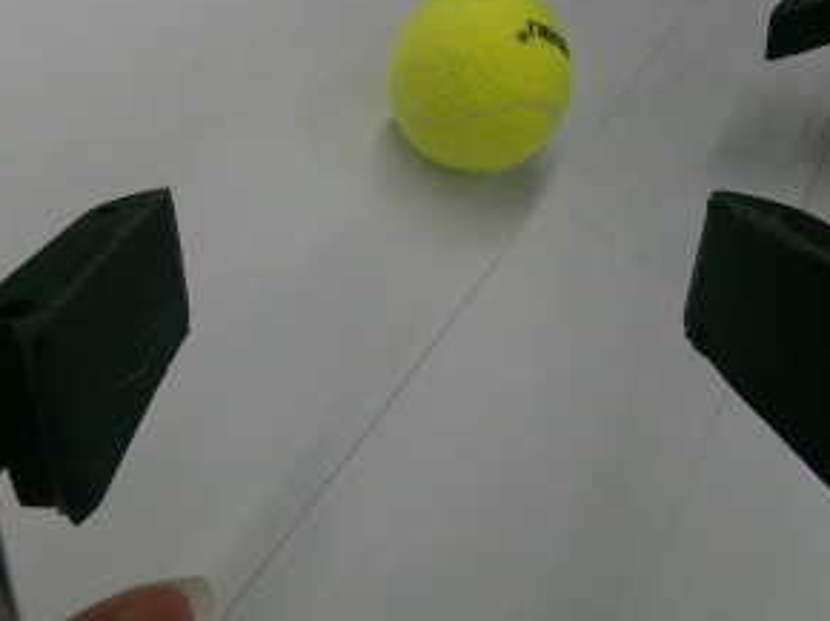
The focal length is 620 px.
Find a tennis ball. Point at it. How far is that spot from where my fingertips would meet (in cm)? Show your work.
Where the fingertips would meet: at (425, 250), depth: about 10.8 cm
Tennis ball: at (479, 58), depth: about 19.7 cm
Ahead = object depth - fingertip depth = 19.7 - 10.8 = 8.9 cm
Right of the fingertips: about 2.1 cm
Down from the fingertips: about -6.5 cm
Distance = sqrt(ahead^2 + right^2 + down^2) = sqrt(8.9^2 + 2.1^2 + (-6.5)^2) = 11.2 cm
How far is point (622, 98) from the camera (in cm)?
29.0
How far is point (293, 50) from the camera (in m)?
0.27
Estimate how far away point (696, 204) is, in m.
0.26
